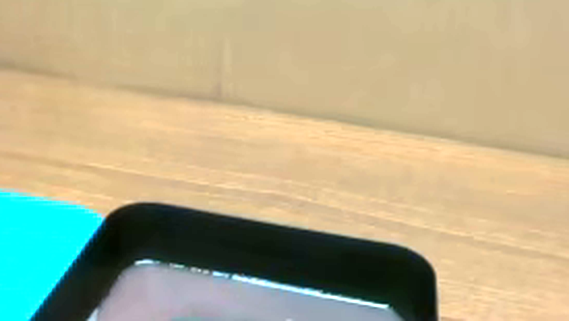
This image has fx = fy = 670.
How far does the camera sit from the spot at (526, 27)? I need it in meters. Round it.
0.57 m
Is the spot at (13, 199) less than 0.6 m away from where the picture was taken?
yes
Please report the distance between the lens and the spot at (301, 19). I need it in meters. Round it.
0.60 m
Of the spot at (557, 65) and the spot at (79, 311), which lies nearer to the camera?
the spot at (79, 311)
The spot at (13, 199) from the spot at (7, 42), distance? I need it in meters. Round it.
0.30 m
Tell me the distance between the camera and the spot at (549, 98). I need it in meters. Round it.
0.60 m
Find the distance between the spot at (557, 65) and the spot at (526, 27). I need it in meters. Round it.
0.04 m
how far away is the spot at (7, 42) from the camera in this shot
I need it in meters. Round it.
0.68 m
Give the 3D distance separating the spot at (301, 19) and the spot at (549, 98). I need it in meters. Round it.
0.23 m
